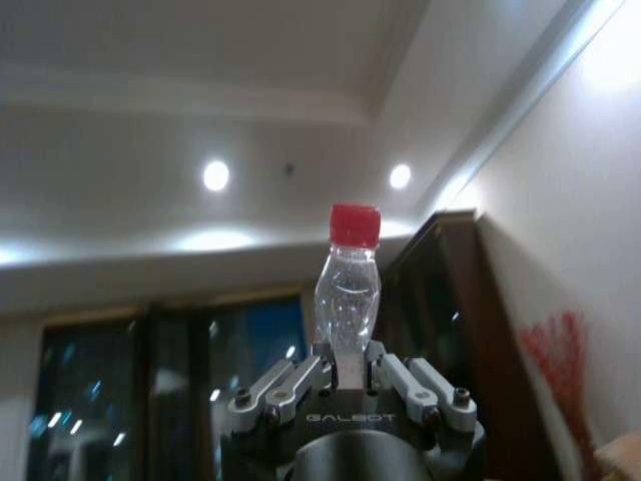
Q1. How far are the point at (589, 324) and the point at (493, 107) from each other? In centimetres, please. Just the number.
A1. 137

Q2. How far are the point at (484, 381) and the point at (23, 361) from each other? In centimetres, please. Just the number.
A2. 373

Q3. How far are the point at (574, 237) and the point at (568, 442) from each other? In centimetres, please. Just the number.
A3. 104

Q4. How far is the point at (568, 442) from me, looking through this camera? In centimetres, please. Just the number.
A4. 218

